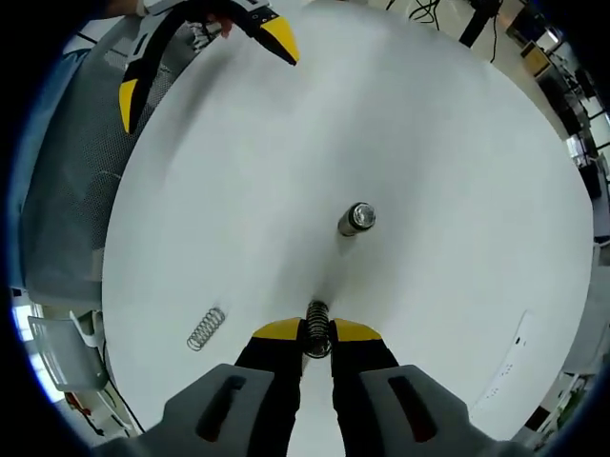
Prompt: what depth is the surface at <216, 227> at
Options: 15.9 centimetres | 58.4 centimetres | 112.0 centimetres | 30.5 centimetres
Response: 15.9 centimetres

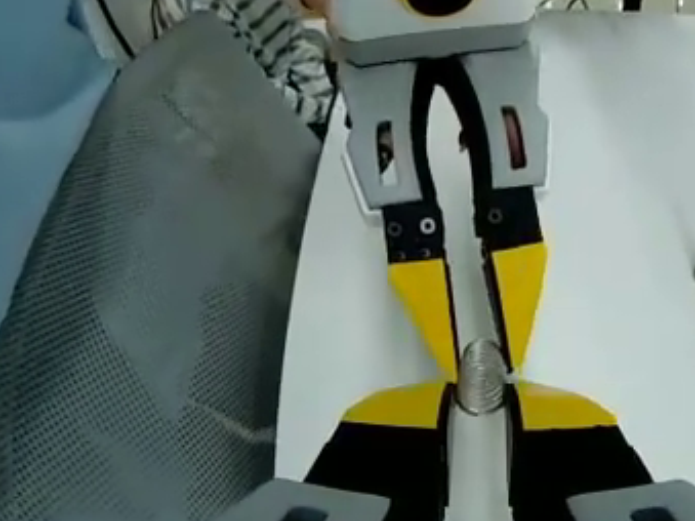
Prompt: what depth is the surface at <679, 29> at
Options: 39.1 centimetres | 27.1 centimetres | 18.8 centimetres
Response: 39.1 centimetres

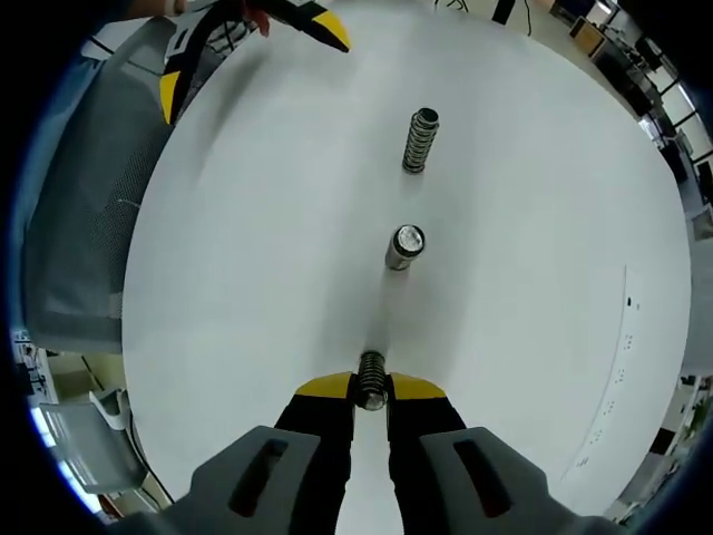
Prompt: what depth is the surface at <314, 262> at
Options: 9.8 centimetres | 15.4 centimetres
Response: 15.4 centimetres

